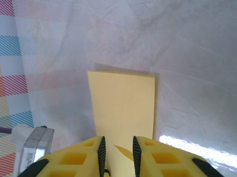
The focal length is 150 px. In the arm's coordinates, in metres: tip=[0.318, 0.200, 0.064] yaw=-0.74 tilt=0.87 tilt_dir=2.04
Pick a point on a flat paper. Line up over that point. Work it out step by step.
Flat paper: pixel (122, 103)
Spot straight below the gripper: (166, 119)
Error right in the picture ≈ -0.057 m
Error up in the picture ≈ 0.003 m
Picture right, in the arm's axes = (cos(yaw), sin(yaw)) = (cos(-0.74), sin(-0.74)) = (0.738, -0.674)
Picture up, in the arm's axes = (-sin(yaw), cos(yaw)) = (0.674, 0.738)
Move = error right × picture right + error up × picture up = -0.057 × (0.738, -0.674) + 0.003 × (0.674, 0.738) = (-0.040, 0.041) m
Goal = tip + move = (0.318, 0.200) + (-0.040, 0.041) = (0.278, 0.241) m
Length of the move = √((-0.040)² + 0.041²) = 0.057 m
Lined up already (within 0.02 m)? 0.057 ≥ 0.02, so no
